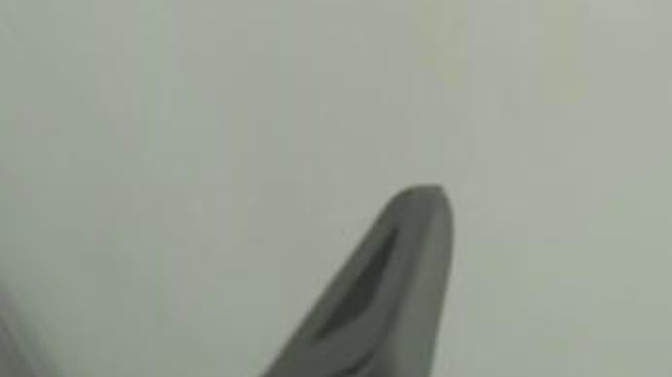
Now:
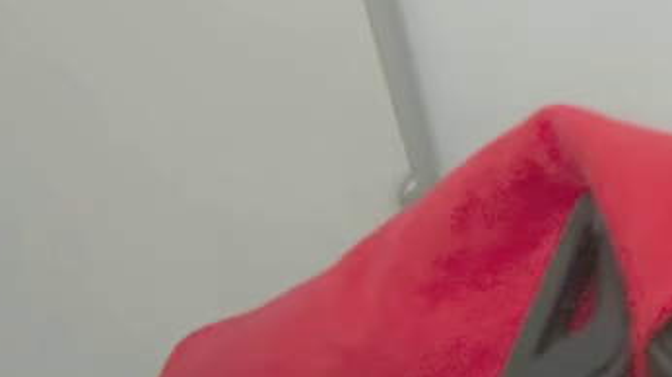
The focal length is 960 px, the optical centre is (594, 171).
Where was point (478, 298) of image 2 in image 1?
moved
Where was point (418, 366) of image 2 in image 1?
moved
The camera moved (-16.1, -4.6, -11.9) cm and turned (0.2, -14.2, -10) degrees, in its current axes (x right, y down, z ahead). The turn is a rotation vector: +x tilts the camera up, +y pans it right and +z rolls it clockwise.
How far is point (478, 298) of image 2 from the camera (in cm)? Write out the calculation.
In image 1: it moved, so can't triangulate
Depth ≈ 11.4 cm
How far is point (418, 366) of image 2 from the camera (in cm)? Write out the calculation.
In image 1: it moved, so can't triangulate
Depth ≈ 11.4 cm
